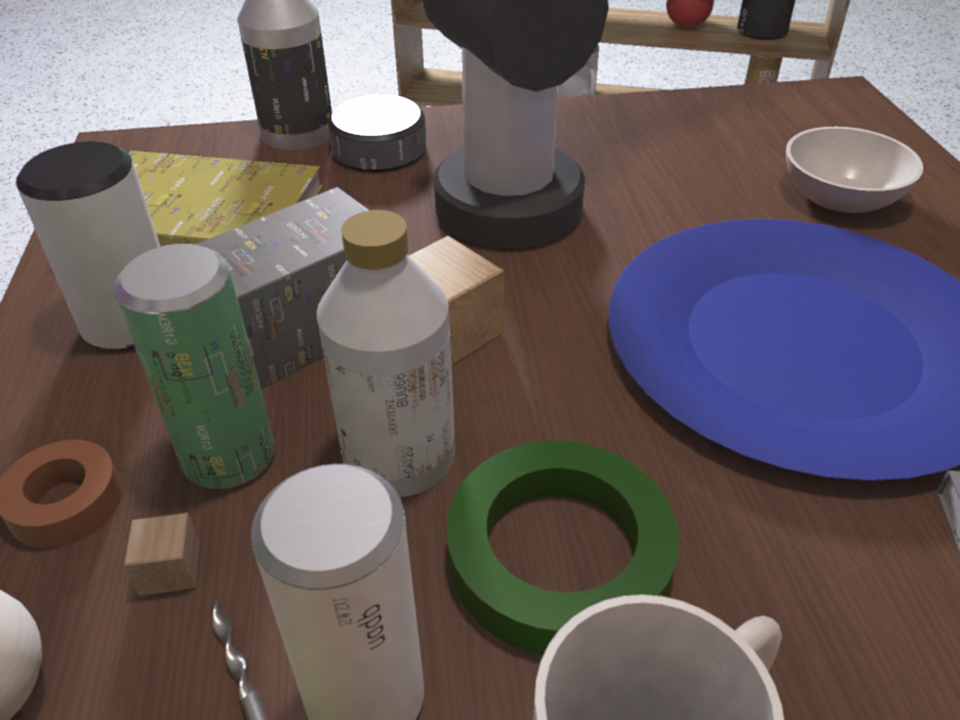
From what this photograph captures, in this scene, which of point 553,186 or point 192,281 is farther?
point 553,186

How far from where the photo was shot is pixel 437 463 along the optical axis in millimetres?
462

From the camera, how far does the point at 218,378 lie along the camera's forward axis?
1.369 ft

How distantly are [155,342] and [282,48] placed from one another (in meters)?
0.40

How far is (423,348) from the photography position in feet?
1.32

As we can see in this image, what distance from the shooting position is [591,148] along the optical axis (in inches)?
29.84

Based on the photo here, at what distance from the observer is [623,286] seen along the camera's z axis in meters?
0.58

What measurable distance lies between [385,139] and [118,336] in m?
0.28

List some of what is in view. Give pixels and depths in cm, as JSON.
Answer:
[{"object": "can", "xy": [342, 592], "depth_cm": 27.8}, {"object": "block", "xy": [162, 554], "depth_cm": 40.7}]

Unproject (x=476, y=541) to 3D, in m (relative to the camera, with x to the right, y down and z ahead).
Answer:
(-0.002, 0.090, 0.414)

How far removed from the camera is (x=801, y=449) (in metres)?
0.47

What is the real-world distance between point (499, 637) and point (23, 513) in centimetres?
25.5

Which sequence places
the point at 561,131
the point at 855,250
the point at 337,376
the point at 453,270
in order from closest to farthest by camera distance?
the point at 337,376 < the point at 453,270 < the point at 855,250 < the point at 561,131

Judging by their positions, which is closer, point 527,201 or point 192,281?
point 192,281

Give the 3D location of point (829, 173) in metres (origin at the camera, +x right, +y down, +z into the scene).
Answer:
(0.295, -0.158, 0.710)

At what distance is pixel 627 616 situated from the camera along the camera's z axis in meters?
0.30

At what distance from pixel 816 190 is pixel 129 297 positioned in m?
0.51

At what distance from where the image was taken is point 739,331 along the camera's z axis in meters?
0.56
